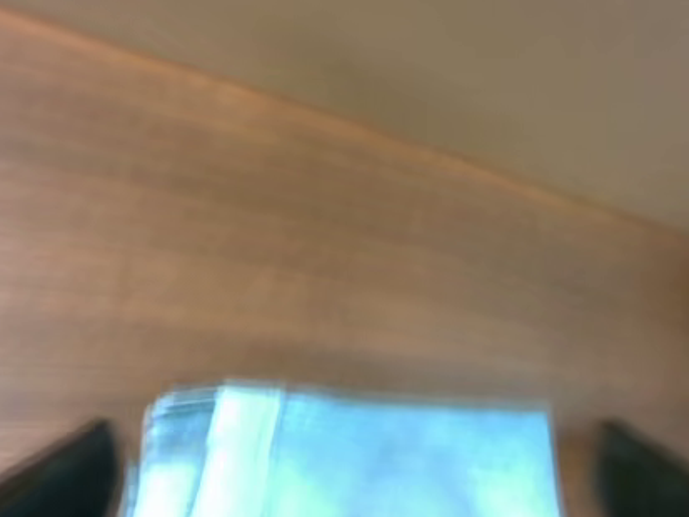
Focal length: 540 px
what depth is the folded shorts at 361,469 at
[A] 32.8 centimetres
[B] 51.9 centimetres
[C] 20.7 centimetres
A
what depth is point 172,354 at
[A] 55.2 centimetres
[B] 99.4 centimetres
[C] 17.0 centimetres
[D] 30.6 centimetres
D
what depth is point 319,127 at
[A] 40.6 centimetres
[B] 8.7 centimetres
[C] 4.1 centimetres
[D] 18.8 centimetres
A
